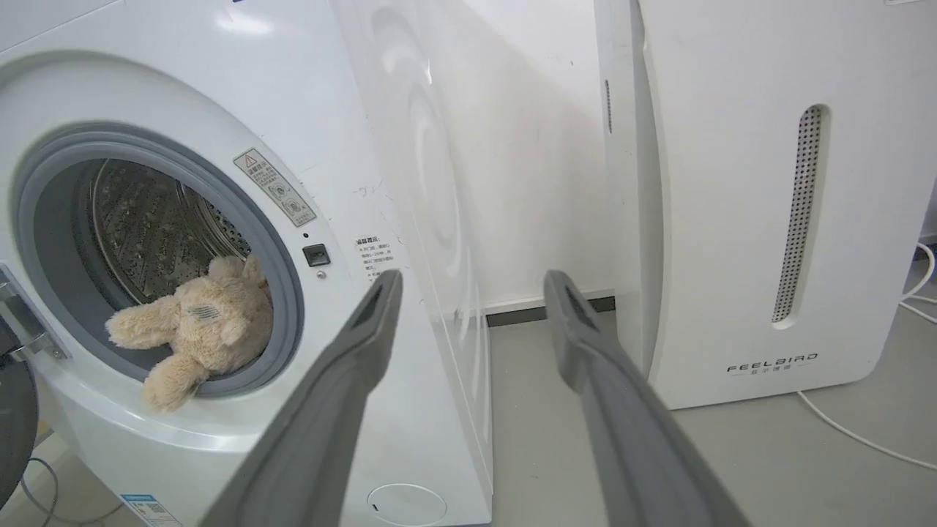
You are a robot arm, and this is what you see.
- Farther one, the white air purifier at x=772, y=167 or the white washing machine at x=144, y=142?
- The white air purifier.
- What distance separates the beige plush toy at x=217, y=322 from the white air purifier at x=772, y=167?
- 71.4 cm.
